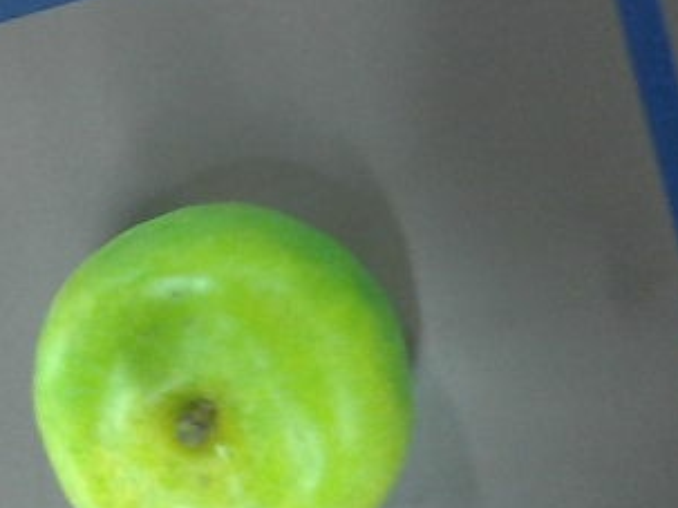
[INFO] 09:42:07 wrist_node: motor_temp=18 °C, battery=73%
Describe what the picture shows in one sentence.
A shiny green apple, cut off by the bottom edge of the picture, sits on a plain grey surface with blue strips near the edges of the view.
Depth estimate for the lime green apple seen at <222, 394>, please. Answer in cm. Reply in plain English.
Somewhere near 21.4 centimeters.
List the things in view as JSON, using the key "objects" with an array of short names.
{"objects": ["green apple", "grey surface", "blue strips"]}
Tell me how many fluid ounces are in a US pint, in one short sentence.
A US pint contains 16 US fluid ounces.
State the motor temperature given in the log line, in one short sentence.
The motor temperature is 18 °C.
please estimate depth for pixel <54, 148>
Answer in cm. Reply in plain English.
That's 25.8 centimeters.
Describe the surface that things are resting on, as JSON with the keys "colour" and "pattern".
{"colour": "grey", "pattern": "plain"}
